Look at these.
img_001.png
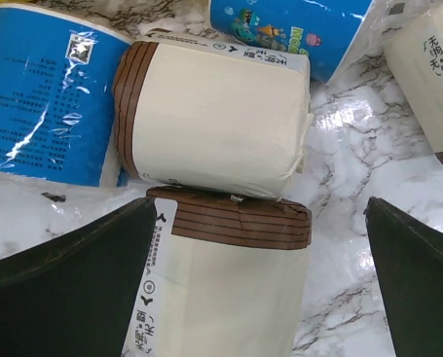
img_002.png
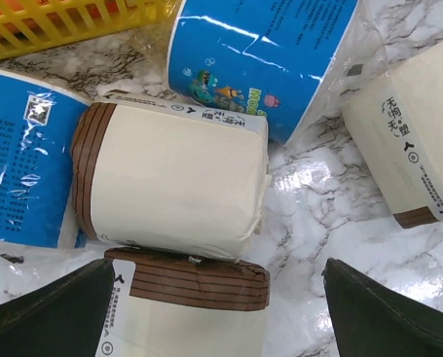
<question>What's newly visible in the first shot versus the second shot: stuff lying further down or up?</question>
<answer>down</answer>
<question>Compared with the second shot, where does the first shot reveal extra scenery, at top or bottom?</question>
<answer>bottom</answer>
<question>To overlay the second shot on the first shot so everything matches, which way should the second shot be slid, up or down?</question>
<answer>up</answer>
